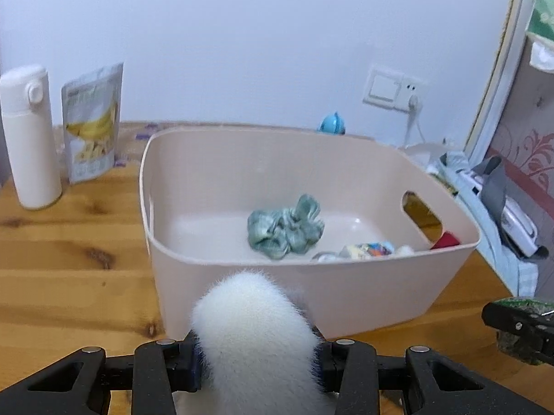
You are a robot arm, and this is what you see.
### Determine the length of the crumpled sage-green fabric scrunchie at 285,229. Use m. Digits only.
0.085

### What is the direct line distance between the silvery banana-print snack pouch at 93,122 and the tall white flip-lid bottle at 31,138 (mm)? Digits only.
106

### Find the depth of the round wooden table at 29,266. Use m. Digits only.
0.312

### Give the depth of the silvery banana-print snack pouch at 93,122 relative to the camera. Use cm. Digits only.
41.1

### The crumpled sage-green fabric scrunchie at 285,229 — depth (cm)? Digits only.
38.2

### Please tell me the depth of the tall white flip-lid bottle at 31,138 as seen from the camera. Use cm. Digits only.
32.4

